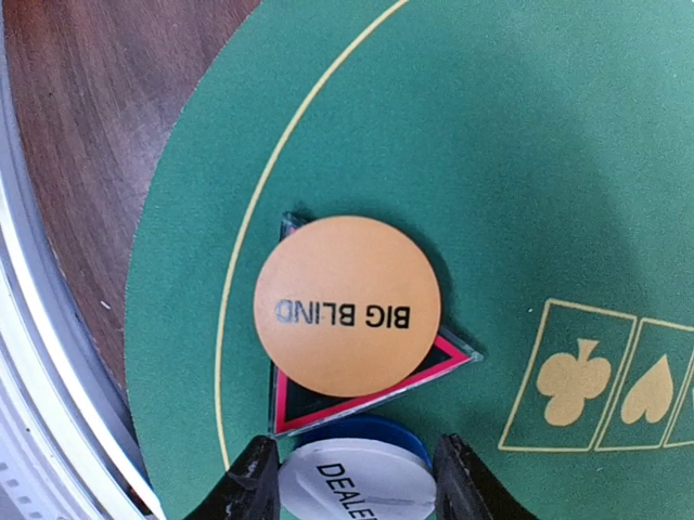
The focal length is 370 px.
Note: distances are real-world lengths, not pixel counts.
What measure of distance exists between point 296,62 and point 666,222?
0.142m

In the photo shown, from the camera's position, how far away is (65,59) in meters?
0.104

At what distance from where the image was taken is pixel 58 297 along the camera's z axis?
114 millimetres

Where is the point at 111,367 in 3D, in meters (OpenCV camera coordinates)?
(-0.089, 0.041, 0.112)

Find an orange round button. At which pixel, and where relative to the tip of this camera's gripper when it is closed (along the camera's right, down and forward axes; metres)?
(347,306), offset (-0.003, -0.042, 0.000)

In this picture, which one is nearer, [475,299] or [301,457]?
[301,457]

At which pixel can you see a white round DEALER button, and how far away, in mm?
(358, 490), 85 mm

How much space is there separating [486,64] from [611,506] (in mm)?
189

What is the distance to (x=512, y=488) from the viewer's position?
0.360 ft

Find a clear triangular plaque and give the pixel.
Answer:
(445,358)

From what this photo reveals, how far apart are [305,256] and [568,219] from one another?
0.082m

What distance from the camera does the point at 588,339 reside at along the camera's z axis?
10.5cm

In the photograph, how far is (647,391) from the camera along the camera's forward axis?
0.106 metres

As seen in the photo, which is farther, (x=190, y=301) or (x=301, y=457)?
(x=190, y=301)

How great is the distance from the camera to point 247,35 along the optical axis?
10.1 centimetres

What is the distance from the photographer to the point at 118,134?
4.17 inches

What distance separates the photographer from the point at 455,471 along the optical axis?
70 millimetres

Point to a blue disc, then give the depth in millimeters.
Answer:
(380, 428), 103 millimeters

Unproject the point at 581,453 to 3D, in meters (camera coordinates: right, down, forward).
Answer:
(0.088, 0.075, 0.108)

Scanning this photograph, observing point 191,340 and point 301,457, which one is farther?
point 191,340

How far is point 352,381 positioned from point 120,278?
0.085 m
